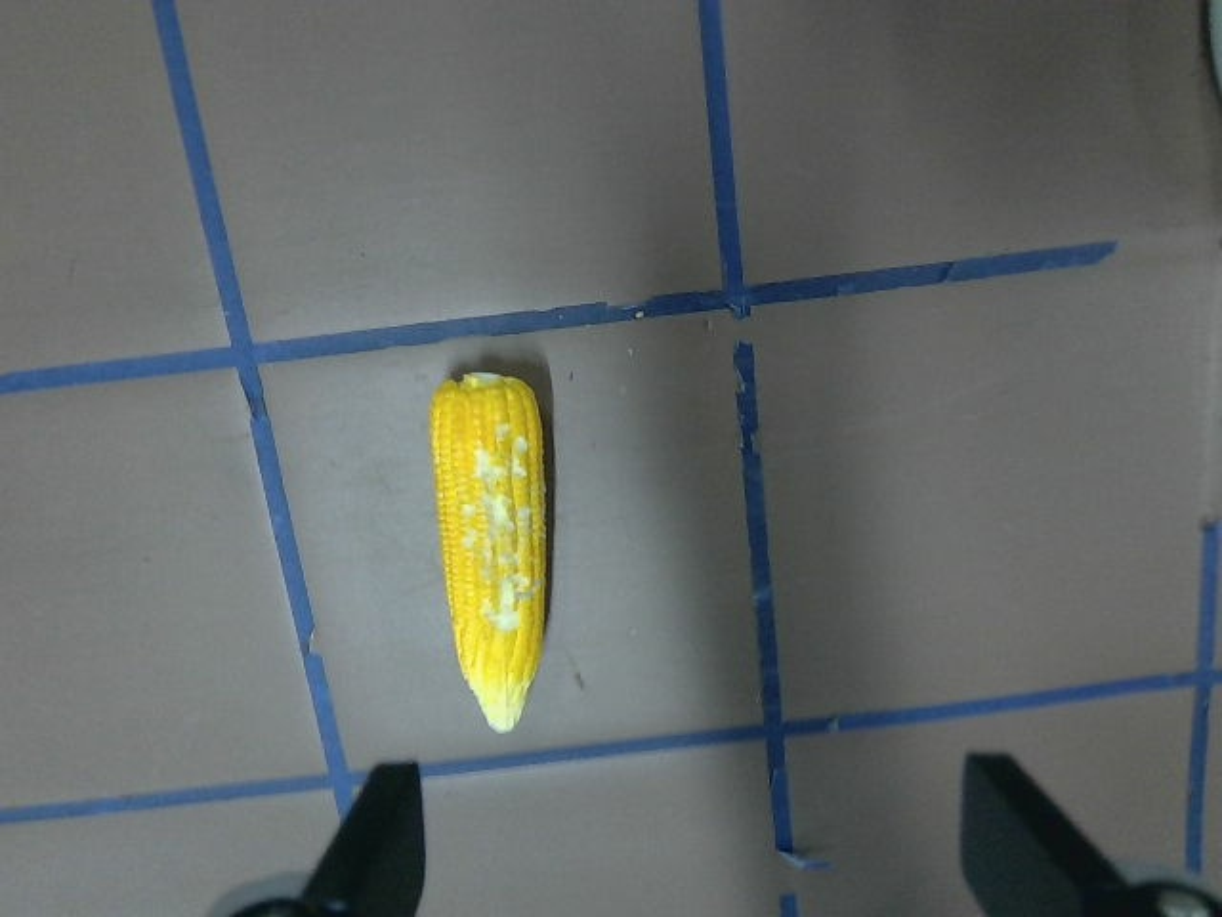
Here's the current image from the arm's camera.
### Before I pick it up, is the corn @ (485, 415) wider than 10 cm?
No.

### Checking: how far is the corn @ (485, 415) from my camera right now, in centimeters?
39.0

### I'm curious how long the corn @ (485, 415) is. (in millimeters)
182

